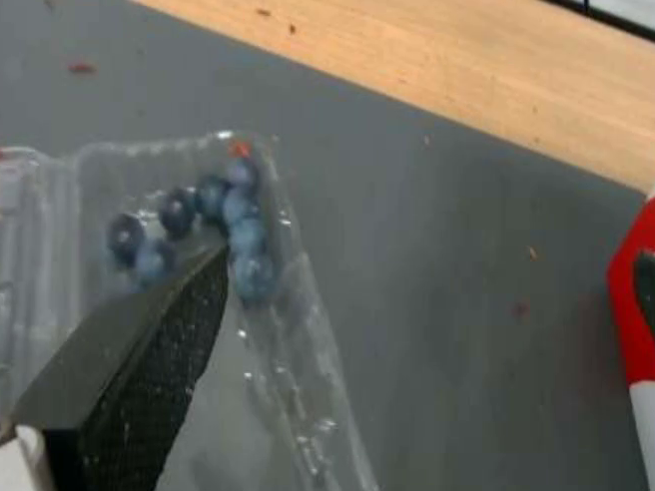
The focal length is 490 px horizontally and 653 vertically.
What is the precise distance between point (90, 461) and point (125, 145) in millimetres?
239

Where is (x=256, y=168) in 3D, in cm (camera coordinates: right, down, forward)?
(-4.1, -3.4, 29.4)

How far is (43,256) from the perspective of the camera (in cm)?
23.8

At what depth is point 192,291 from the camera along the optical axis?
0.347ft

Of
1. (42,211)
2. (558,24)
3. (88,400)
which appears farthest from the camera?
(558,24)

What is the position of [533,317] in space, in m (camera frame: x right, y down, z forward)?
(0.119, 0.031, 0.267)

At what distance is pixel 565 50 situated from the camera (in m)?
0.466

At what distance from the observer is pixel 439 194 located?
0.319 meters

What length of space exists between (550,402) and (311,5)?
336 millimetres

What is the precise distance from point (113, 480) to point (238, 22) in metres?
0.379

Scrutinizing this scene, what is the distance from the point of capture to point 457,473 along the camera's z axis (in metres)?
0.214

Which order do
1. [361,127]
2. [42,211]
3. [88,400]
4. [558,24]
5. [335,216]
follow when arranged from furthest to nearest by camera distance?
[558,24]
[361,127]
[335,216]
[42,211]
[88,400]

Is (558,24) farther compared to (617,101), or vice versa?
(558,24)

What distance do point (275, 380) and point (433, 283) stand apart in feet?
0.328

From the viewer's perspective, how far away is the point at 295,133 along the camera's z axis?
1.117ft

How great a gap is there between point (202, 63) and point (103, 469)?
0.329 m

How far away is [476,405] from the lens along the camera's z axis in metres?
0.234

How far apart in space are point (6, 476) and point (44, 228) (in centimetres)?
20.6

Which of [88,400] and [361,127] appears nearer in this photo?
[88,400]

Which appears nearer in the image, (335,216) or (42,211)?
(42,211)

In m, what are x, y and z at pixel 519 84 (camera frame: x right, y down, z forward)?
(0.173, -0.109, 0.416)

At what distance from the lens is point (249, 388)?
0.231m

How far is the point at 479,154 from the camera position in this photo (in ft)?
1.140
